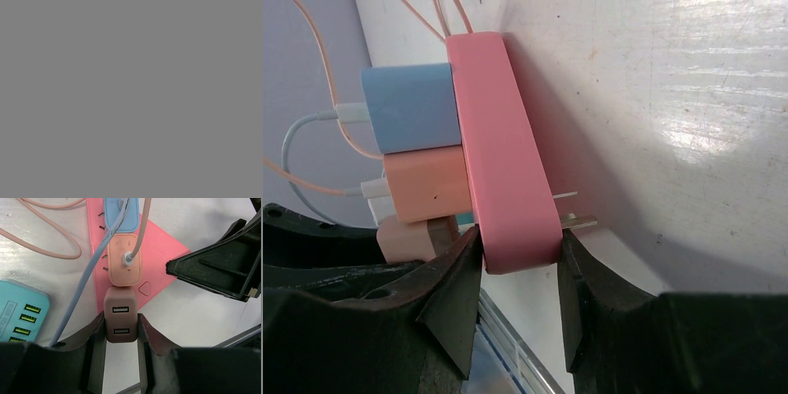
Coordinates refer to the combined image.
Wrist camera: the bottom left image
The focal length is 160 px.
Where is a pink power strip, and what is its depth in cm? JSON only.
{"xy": [159, 251], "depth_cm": 18.1}
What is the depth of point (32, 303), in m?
0.14
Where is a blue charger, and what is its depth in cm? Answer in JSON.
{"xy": [112, 212], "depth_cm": 12.7}
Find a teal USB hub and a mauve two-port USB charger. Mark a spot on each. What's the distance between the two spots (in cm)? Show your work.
Teal USB hub: pixel (20, 316), depth ~ 14.1 cm
Mauve two-port USB charger: pixel (121, 320), depth ~ 12.4 cm
Gap in the image plane ~ 9.1 cm
Depth gap = 14.1 - 12.4 = 1.7 cm
Distance = sqrt(gap in the image plane**2 + depth gap**2) = sqrt(9.1**2 + 1.7**2) = 9.3 cm
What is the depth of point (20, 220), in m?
0.16
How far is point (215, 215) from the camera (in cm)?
28.9
